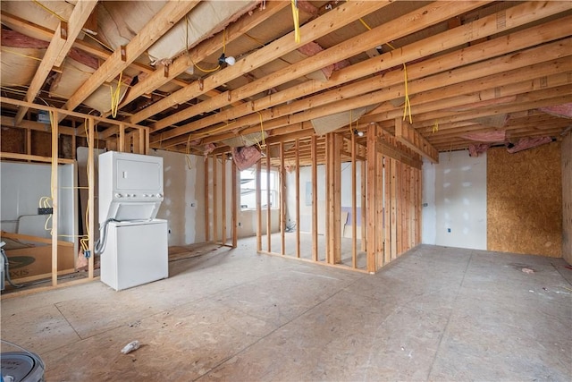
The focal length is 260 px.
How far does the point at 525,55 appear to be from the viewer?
211 cm

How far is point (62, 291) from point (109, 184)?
145 cm

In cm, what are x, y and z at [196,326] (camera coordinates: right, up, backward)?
(-83, -125, -242)

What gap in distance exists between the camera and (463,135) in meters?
4.70

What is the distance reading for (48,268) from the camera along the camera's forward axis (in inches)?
150

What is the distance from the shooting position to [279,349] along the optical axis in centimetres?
208

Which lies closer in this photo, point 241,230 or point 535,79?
point 535,79

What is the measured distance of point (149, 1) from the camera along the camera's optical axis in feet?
5.60

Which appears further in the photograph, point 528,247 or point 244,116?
point 528,247

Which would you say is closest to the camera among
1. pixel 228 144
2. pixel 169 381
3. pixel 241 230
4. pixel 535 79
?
pixel 169 381

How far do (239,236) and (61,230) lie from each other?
4.08 meters

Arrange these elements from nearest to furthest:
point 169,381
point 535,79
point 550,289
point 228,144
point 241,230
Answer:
1. point 169,381
2. point 535,79
3. point 550,289
4. point 228,144
5. point 241,230

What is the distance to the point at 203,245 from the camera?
6180 mm

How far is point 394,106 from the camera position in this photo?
3318 mm

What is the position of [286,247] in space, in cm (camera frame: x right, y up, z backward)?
(1, -129, -604)

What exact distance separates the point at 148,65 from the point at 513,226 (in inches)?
276

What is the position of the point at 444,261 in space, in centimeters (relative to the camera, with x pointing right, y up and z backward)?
(287, -128, -477)

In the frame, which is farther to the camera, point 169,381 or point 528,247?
point 528,247

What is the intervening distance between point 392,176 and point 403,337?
2.97 metres

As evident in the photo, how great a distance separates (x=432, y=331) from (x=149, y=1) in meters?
3.37

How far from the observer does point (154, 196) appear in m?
3.75

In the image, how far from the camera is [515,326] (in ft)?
7.98

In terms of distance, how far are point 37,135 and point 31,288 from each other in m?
2.66
